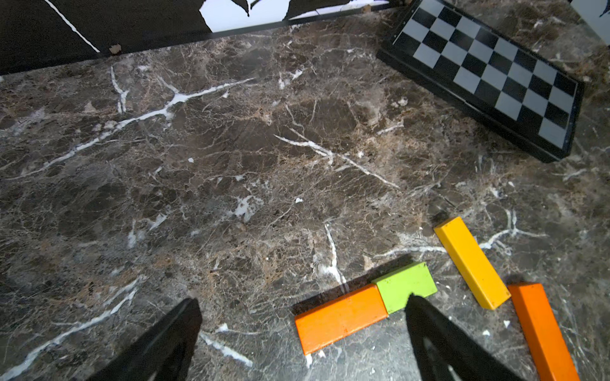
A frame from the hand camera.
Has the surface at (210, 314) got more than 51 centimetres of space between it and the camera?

No

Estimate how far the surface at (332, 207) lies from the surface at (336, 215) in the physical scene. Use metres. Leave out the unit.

0.010

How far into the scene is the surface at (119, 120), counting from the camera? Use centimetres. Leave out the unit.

26.1

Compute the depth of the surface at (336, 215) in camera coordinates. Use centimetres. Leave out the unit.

25.2

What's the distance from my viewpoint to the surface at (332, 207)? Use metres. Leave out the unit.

0.254

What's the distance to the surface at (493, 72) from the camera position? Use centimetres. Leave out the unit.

30.6

